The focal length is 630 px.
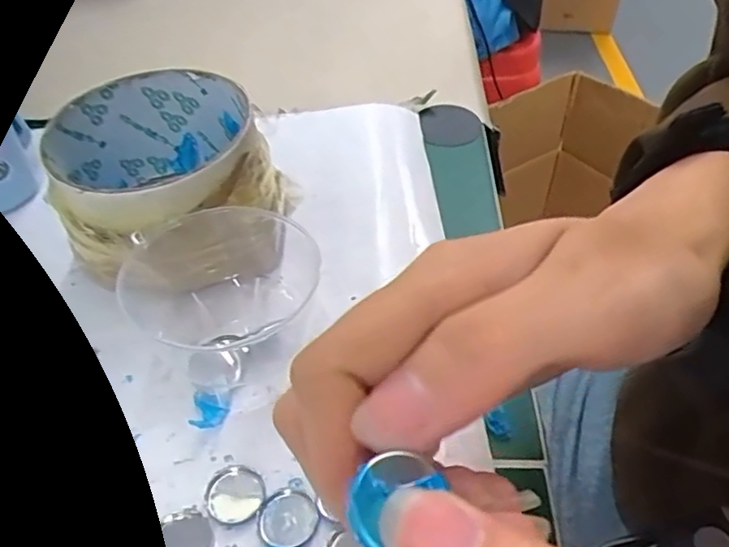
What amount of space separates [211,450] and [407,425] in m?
0.119

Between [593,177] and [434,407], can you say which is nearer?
[434,407]

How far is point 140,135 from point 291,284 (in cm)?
10.1

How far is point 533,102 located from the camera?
0.949m

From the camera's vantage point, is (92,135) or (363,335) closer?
(363,335)

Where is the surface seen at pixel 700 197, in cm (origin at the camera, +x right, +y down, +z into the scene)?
(9.6, -2.2, 18.0)

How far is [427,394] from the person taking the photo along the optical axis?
0.118m

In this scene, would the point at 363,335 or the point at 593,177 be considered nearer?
the point at 363,335

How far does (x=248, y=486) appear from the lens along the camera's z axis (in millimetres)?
205

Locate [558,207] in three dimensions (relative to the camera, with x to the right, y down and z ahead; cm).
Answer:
(35.0, -11.9, 112.9)

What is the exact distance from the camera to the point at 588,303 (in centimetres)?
12.4

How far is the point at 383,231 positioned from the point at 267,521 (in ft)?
0.452

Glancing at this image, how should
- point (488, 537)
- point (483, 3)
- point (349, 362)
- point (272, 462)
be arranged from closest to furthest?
1. point (488, 537)
2. point (349, 362)
3. point (272, 462)
4. point (483, 3)

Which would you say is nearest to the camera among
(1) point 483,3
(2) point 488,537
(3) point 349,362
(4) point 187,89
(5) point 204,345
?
(2) point 488,537

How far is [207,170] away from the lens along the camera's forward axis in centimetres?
22.5

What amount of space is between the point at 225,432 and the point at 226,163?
9.6 cm

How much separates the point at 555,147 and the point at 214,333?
3.053ft

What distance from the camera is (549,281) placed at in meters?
0.126

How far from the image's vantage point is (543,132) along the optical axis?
101.8 cm

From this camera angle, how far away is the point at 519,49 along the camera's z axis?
0.989 m

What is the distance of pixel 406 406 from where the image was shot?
0.387ft

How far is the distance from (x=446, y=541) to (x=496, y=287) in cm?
5.1

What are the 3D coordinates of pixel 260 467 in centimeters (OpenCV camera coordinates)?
(-3.5, 6.5, 21.0)
